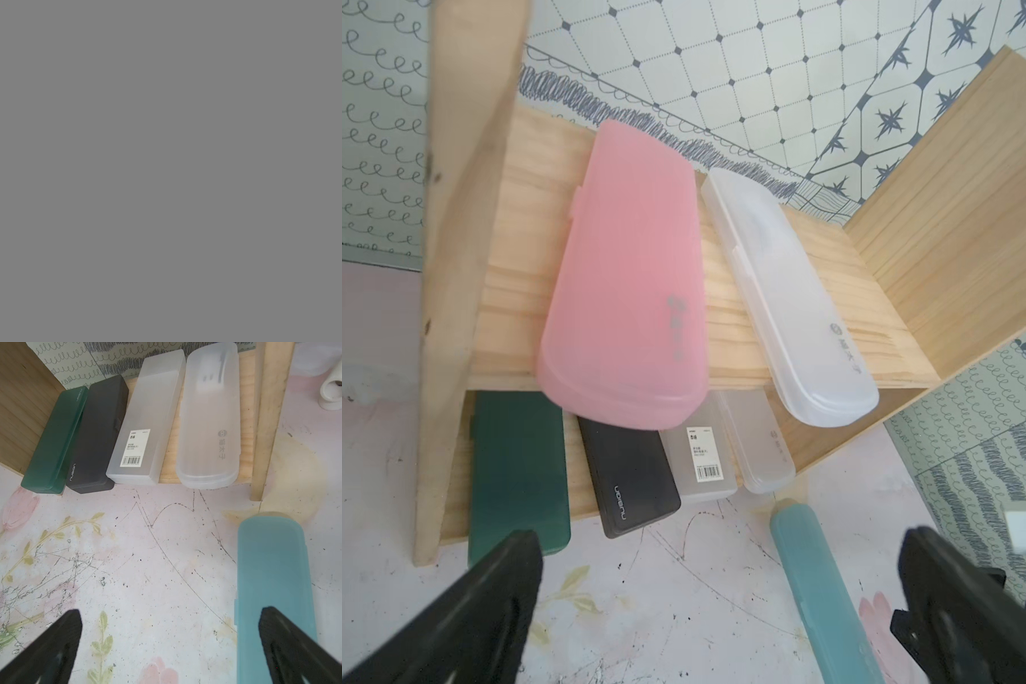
Please report the left/right offset of the green case at (518, 468) from the gripper.

left by 16.2 centimetres

Robot, how far forward along the approach axis is the green case at (518, 468) from your fingertips?

16.7 centimetres

